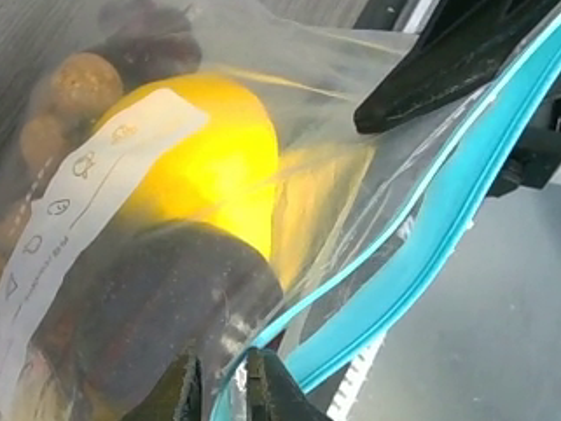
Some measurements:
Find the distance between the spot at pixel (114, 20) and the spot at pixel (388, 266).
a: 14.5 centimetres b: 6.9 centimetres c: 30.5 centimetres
c: 30.5 centimetres
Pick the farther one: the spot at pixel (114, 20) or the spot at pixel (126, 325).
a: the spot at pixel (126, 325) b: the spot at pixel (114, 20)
b: the spot at pixel (114, 20)
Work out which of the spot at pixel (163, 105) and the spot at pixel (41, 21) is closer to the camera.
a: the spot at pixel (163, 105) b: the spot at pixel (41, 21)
a: the spot at pixel (163, 105)
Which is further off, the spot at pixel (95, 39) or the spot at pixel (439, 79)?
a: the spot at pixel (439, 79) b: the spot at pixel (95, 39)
b: the spot at pixel (95, 39)
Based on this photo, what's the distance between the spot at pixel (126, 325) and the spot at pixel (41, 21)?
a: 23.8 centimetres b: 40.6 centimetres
a: 23.8 centimetres
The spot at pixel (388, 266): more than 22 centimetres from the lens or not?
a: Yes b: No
b: No
